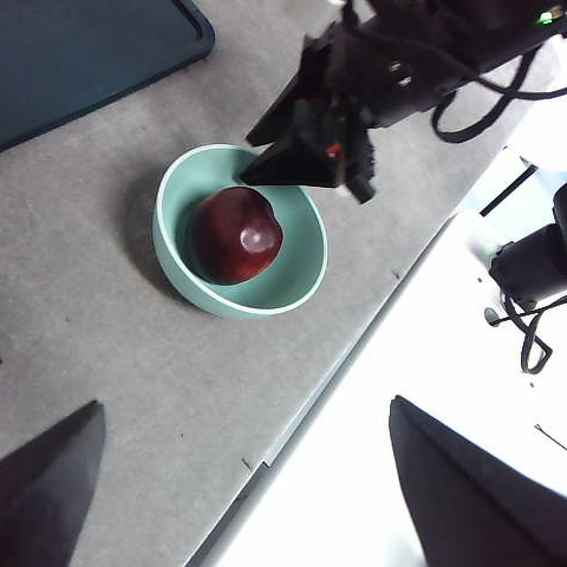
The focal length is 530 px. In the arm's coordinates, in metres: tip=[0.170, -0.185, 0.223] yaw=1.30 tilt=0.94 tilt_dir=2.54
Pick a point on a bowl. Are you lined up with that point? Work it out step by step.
Bowl: at (207, 170)
Where the gripper would land if lowered straight down: (95, 513)
Error right in the image ≈ 0.038 m
Error up in the image ≈ 0.214 m
Image right, in the arm's axes = (cos(yaw), sin(yaw)) = (cos(1.30), sin(1.30)) = (0.267, 0.964)
Image up, in the arm's axes = (-sin(yaw), cos(yaw)) = (-0.964, 0.267)
Move = error right × image right + error up × image up = 0.038 × (0.267, 0.964) + 0.214 × (-0.964, 0.267) = (-0.196, 0.094) m
New position = tip + move = (0.170, -0.185) + (-0.196, 0.094) = (-0.026, -0.091) m
Distance to move = √((-0.196)² + 0.094²) = 0.217 m
Lined up (within 0.02 m)? 0.217 ≥ 0.02, so no
